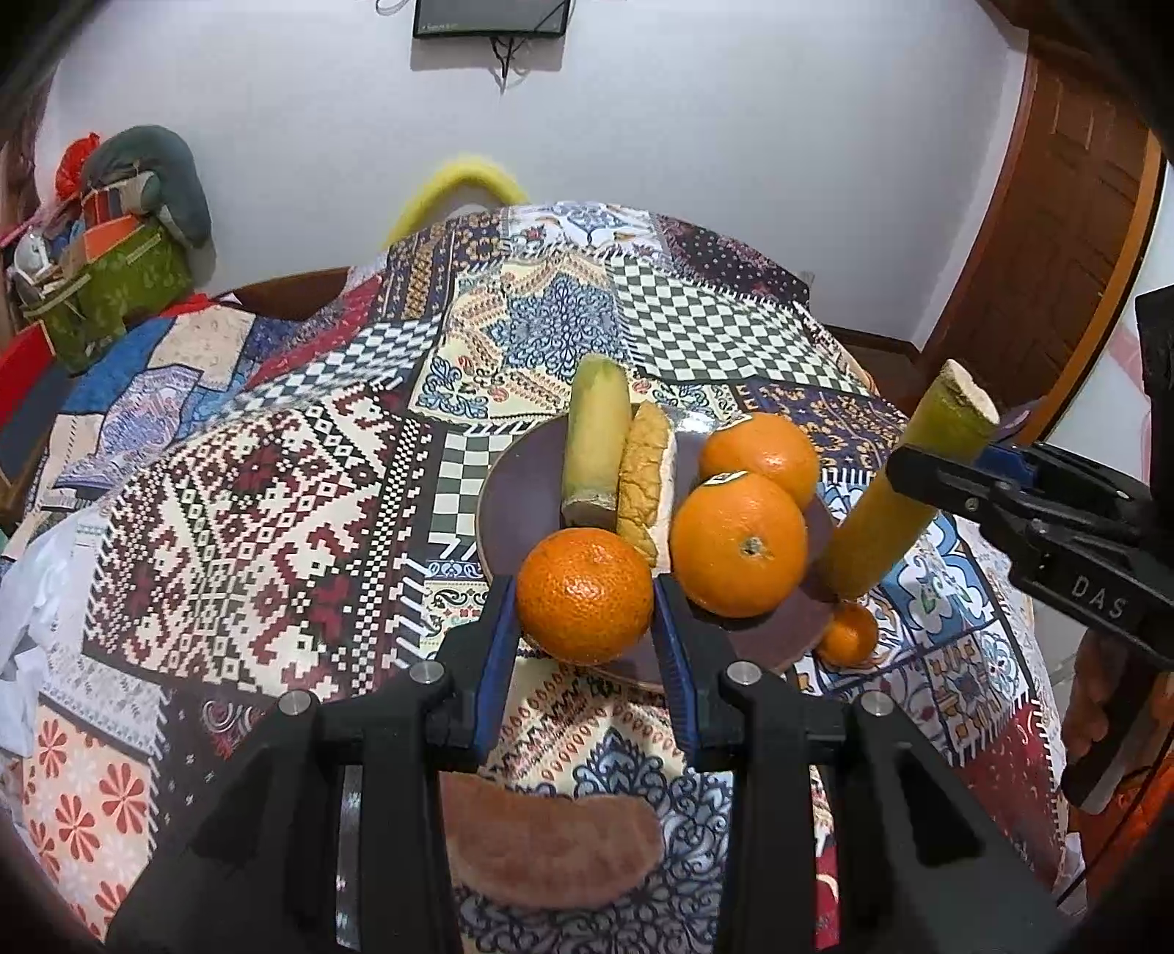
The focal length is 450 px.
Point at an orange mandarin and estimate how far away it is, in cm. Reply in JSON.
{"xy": [585, 594], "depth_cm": 10.1}
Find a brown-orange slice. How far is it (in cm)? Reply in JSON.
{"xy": [550, 843], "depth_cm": 11.2}
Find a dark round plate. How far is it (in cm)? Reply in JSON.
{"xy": [513, 483], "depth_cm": 23.4}
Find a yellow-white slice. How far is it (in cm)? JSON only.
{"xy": [646, 478], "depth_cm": 19.3}
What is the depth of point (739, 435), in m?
0.221
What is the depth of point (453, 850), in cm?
10.4
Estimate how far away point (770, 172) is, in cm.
116.5
